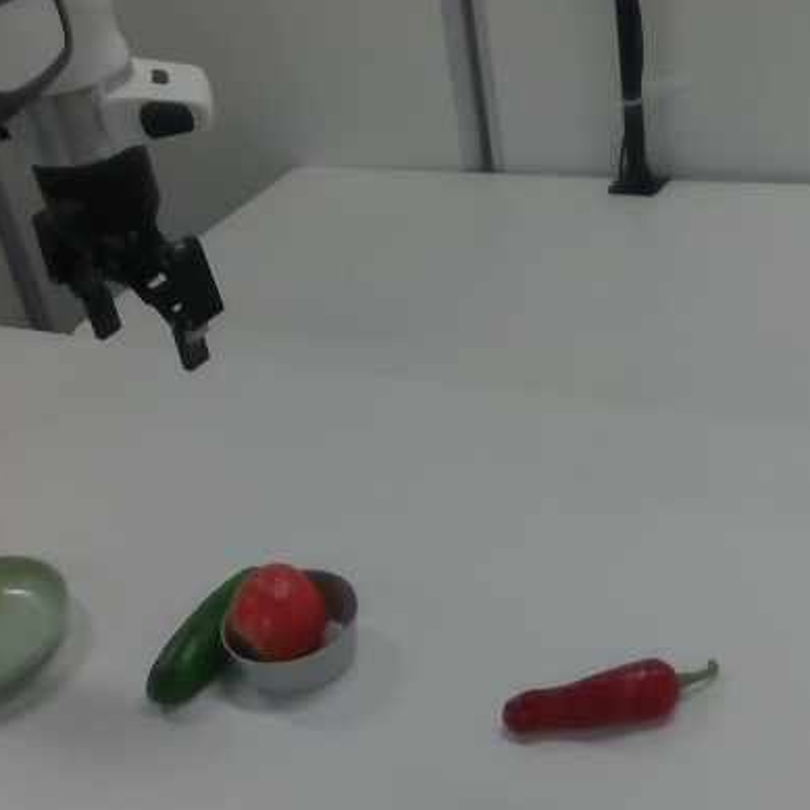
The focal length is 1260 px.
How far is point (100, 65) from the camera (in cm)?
78.1
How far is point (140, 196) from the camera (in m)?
0.844
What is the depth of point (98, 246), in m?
0.883
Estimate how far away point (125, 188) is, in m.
0.833
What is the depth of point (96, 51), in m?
0.777
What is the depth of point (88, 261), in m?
0.886
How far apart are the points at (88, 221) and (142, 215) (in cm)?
3.6
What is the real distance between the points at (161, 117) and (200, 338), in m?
0.164
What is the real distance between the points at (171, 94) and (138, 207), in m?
0.083
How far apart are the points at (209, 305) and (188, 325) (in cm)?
2.2
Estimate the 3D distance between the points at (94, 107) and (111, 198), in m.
0.065
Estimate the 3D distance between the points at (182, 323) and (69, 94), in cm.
17.5
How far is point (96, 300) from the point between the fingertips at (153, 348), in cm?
5.5
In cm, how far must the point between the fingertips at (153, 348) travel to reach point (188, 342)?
5.7
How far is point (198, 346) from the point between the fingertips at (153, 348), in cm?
5.9
